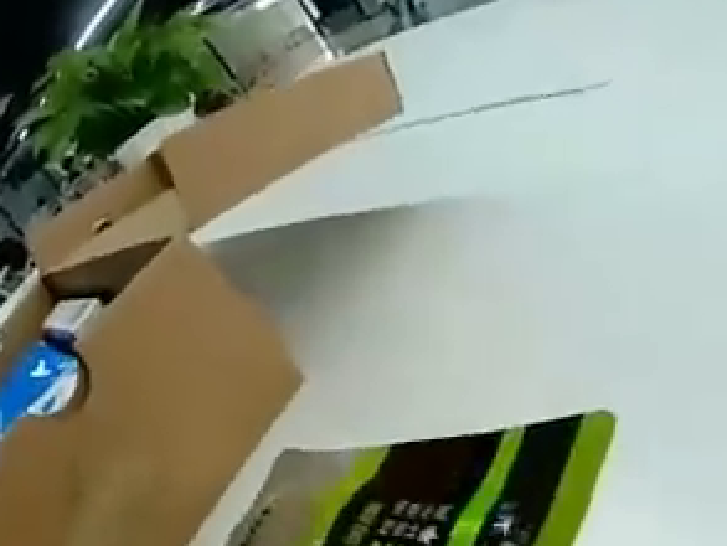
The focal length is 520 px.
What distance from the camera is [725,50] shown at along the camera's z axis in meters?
0.352

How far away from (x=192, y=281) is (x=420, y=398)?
118 mm

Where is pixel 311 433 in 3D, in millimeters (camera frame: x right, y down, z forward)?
(-24, 75, 236)

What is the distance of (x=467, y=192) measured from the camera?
347mm

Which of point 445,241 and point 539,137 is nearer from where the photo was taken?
point 445,241

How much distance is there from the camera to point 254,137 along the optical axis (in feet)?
0.914

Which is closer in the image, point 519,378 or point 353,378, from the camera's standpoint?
point 519,378

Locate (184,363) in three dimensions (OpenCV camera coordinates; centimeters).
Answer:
(-8.3, 4.0, 23.0)

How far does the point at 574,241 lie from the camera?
0.251m

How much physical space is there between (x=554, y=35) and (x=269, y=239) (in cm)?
42.7

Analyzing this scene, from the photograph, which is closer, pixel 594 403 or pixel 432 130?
pixel 594 403

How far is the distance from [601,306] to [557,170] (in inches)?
5.32

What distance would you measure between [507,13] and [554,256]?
720 millimetres

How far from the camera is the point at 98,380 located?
0.200 m

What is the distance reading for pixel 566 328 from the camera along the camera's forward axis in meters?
0.209

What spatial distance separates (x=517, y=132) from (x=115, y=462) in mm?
351

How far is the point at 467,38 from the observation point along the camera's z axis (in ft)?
2.461

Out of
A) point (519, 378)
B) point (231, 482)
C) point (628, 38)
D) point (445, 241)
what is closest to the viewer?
point (519, 378)

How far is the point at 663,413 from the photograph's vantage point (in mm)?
155

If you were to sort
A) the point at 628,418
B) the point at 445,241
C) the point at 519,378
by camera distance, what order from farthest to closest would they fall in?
1. the point at 445,241
2. the point at 519,378
3. the point at 628,418

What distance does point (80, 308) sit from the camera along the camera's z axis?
369 millimetres

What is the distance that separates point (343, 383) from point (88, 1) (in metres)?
5.337

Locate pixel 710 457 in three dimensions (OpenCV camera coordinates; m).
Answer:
(0.113, 0.052, 0.133)
